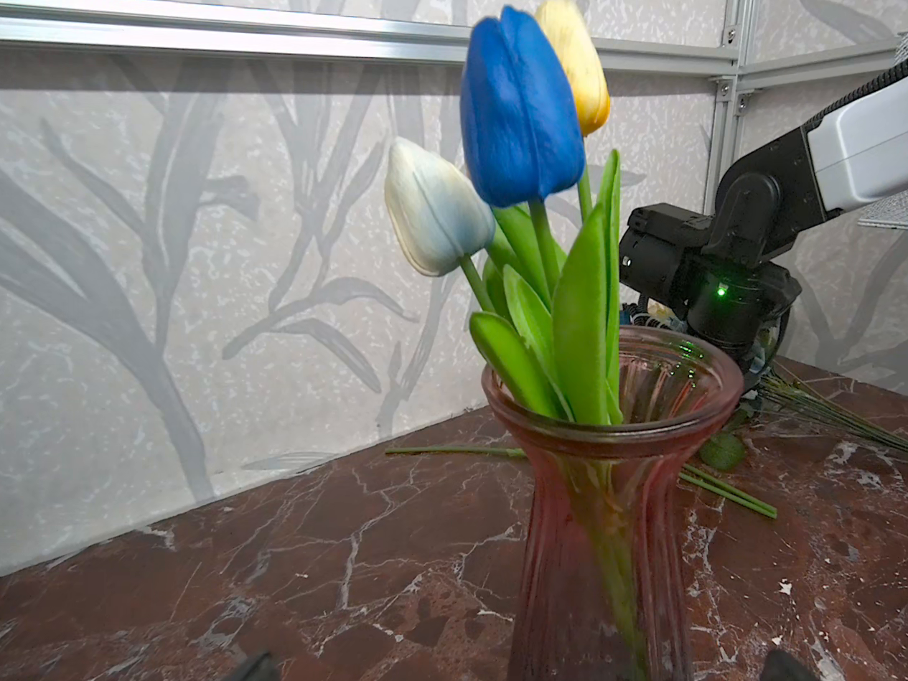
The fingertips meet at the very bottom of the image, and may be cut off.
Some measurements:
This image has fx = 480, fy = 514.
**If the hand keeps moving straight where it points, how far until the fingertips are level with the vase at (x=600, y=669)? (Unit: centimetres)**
About 7.9cm.

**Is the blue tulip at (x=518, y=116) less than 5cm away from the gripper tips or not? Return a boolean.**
False

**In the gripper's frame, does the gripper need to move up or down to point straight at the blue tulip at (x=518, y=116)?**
Up.

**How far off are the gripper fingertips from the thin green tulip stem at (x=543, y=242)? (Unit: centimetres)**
About 10.7cm.

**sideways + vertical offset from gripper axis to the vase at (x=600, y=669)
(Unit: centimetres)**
3.6cm to the right, then 10.8cm down.

